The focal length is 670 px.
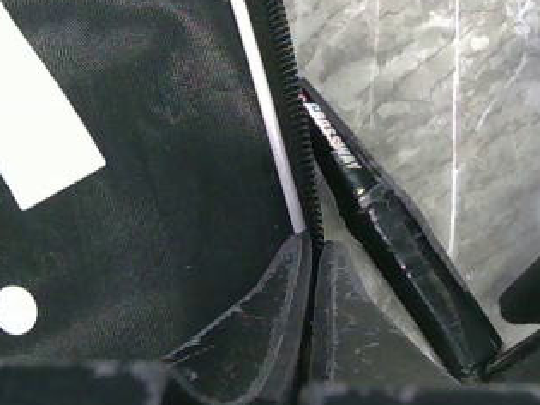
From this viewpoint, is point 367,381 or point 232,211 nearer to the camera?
point 367,381

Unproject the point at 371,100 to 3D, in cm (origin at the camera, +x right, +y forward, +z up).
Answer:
(4.3, 27.7, 4.3)

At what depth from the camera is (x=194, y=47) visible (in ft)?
0.714

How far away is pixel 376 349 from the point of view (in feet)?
0.283

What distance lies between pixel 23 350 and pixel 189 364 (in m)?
0.158

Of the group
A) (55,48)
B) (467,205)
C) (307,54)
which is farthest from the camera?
(467,205)

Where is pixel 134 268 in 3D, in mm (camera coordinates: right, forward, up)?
(-43, 224, -21)

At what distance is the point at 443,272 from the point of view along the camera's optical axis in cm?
23.9

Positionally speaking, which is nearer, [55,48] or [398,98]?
[55,48]

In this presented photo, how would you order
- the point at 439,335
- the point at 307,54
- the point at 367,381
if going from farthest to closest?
the point at 307,54
the point at 439,335
the point at 367,381

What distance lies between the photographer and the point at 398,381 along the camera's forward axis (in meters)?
0.075

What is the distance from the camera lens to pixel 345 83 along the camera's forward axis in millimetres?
274

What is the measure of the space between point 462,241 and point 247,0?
14.7cm

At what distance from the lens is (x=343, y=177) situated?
0.762 ft

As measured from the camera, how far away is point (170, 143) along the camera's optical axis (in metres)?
0.222

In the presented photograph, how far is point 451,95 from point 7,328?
0.642 ft

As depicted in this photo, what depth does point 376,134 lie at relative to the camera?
0.913 ft

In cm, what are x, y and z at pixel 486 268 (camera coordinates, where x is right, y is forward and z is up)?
(9.8, 29.7, -3.0)

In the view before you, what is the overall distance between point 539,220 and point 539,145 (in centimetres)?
3.6

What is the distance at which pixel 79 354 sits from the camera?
22.5 cm

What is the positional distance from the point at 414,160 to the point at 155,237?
0.391ft

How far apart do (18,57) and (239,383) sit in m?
0.171

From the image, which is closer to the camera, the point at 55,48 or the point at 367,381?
the point at 367,381
